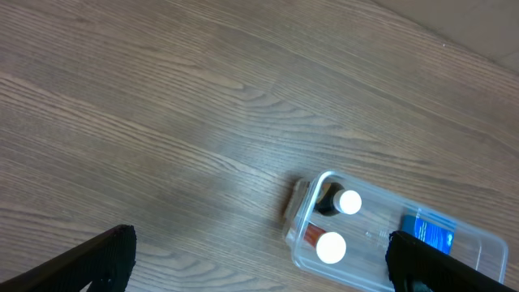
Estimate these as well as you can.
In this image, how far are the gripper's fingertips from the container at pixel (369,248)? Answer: about 17 in
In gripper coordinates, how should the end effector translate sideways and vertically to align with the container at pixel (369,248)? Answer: 7 in right, then 11 in down
